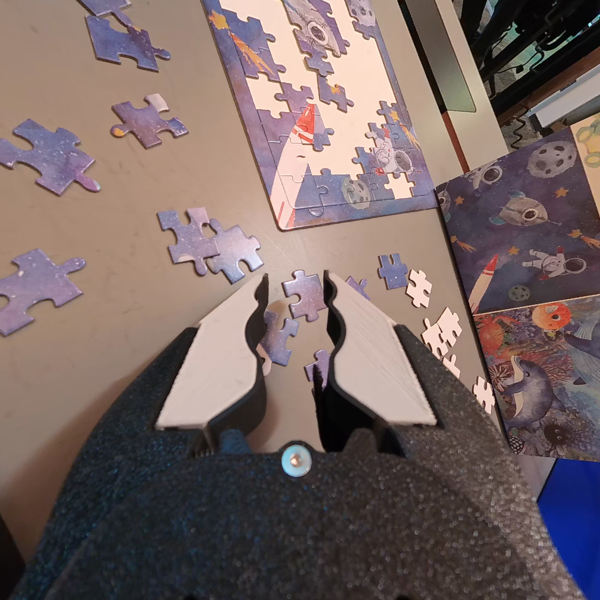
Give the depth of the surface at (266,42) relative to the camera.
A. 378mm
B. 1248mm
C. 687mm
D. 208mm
D. 208mm
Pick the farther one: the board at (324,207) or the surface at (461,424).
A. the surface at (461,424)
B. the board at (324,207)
B. the board at (324,207)
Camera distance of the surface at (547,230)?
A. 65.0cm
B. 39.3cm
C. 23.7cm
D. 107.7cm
C. 23.7cm
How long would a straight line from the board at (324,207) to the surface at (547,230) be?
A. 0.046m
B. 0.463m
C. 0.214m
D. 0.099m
C. 0.214m
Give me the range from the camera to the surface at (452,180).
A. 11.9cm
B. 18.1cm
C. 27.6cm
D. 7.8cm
C. 27.6cm
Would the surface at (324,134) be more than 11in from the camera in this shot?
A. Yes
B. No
B. No
